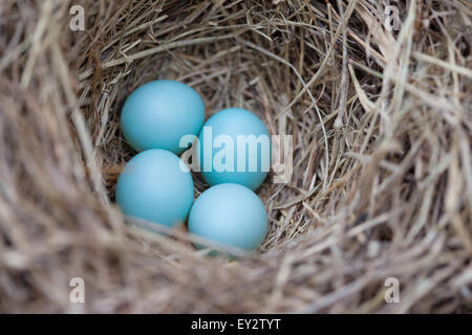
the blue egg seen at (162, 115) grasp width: 1.9 centimetres
